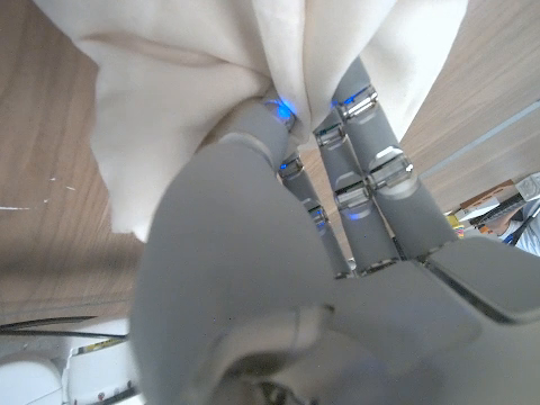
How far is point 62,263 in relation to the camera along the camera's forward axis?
300mm

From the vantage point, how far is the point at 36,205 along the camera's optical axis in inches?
8.20

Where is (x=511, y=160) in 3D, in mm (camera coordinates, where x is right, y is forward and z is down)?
(388, 402, -61)

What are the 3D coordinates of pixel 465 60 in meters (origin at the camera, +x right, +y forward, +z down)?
(0.152, 0.199, -0.102)

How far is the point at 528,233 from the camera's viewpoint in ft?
4.028

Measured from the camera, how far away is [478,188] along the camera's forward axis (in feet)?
1.581

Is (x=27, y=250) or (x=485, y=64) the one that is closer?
(x=485, y=64)

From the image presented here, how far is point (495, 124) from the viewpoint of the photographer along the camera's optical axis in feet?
0.967

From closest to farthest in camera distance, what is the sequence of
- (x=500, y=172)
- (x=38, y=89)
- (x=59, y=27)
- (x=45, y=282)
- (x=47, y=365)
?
(x=59, y=27) < (x=38, y=89) < (x=47, y=365) < (x=45, y=282) < (x=500, y=172)

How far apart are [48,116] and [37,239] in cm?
15.8

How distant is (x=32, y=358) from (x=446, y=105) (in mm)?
409

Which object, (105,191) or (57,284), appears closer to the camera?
(105,191)

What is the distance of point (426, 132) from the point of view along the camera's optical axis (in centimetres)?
27.0

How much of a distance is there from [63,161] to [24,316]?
412 millimetres

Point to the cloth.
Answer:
(191, 78)

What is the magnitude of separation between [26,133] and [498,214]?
4.122 ft

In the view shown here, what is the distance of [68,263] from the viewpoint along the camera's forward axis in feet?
0.997

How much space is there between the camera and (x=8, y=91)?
135mm
